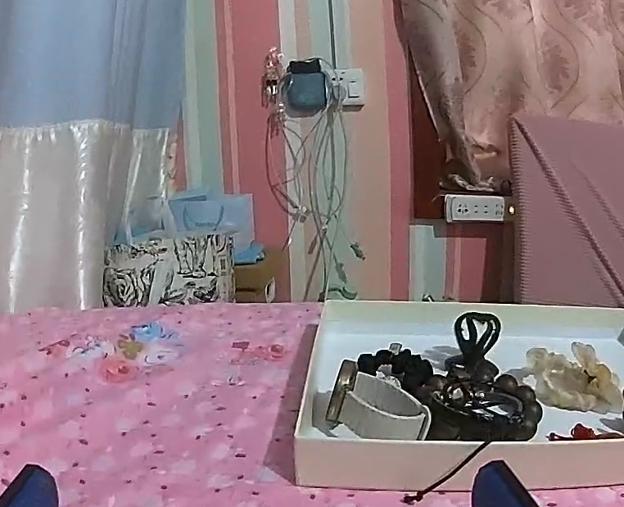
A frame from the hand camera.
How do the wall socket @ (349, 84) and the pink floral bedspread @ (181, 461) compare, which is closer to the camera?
The pink floral bedspread.
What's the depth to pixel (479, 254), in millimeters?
1201mm.
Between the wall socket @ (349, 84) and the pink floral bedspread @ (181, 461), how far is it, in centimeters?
100.1cm.
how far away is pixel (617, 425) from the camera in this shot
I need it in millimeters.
303mm.
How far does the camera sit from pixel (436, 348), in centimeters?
44.4cm.
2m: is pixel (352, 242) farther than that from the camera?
No.
